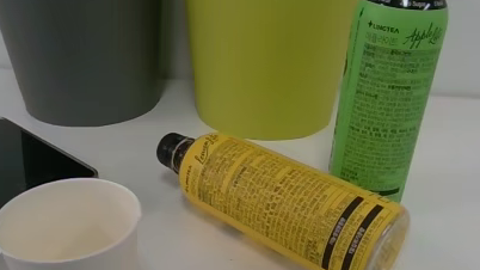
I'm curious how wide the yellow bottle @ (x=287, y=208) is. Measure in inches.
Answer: Somewhere near 2.4 inches.
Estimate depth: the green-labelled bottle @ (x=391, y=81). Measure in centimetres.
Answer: It's about 31.5 centimetres away.
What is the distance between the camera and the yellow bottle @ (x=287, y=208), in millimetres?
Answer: 300 millimetres.
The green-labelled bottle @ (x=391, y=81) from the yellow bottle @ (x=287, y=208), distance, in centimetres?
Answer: About 11.3 centimetres.
